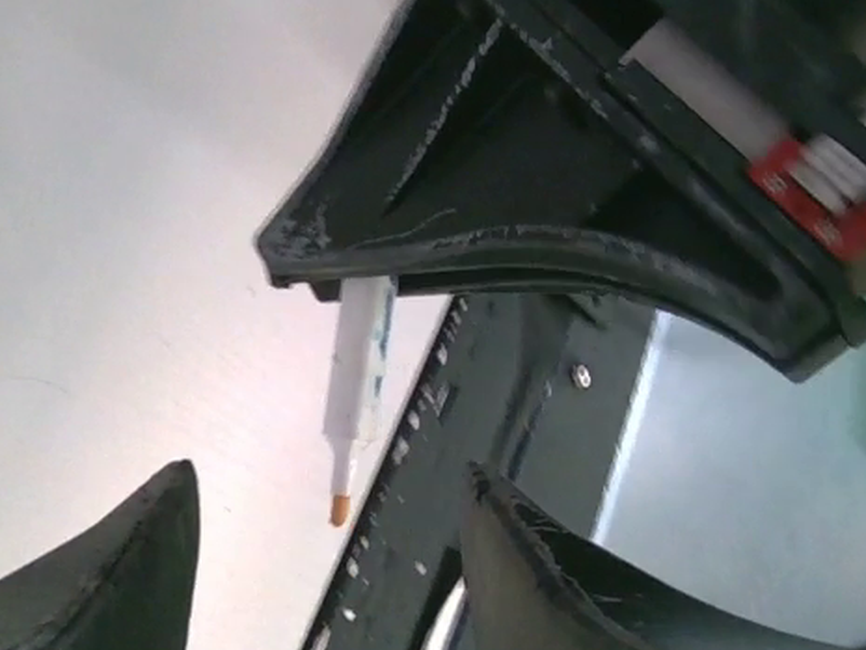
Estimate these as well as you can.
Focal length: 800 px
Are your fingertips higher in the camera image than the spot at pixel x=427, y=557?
Yes.
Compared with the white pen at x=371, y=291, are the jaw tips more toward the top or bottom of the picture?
Bottom.
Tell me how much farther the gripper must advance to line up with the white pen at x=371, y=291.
Approximately 0.051 meters.
